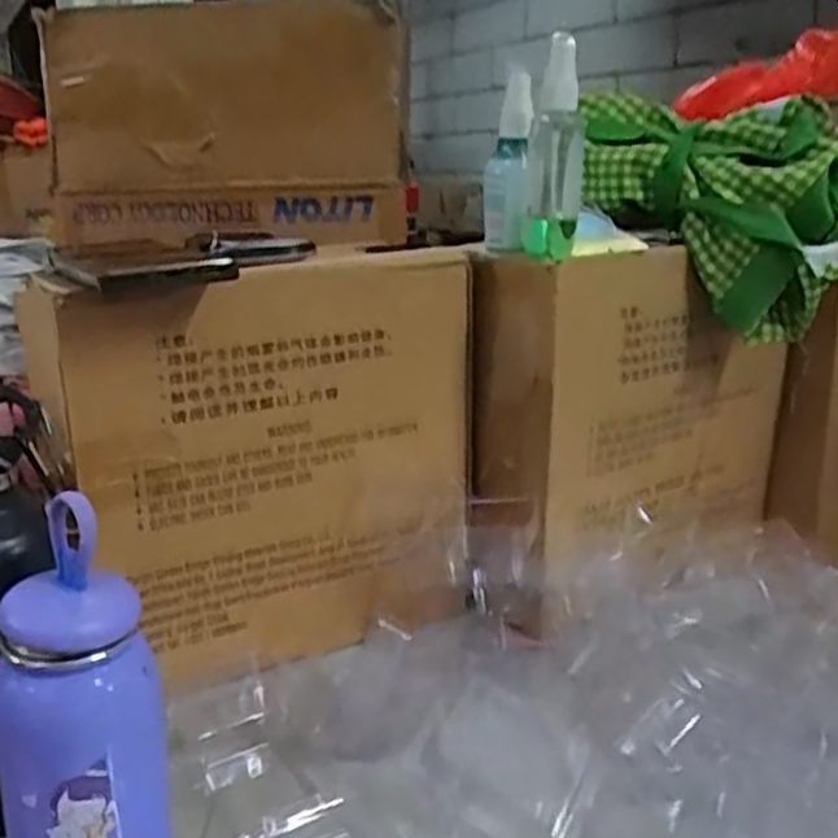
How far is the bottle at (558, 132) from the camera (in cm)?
56.1
